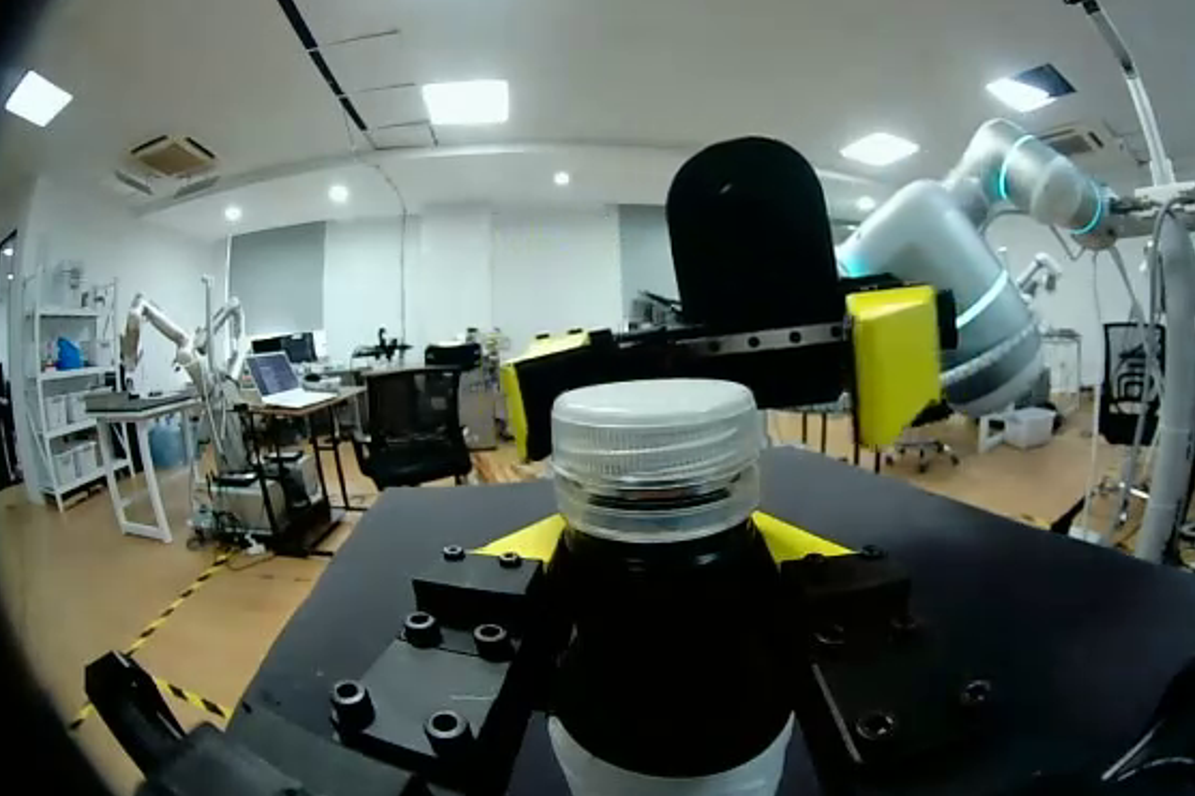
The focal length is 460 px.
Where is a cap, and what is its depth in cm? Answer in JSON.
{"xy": [653, 458], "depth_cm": 7.9}
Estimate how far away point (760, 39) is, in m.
1.87
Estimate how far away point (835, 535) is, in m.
0.41
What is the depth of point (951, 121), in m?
2.43
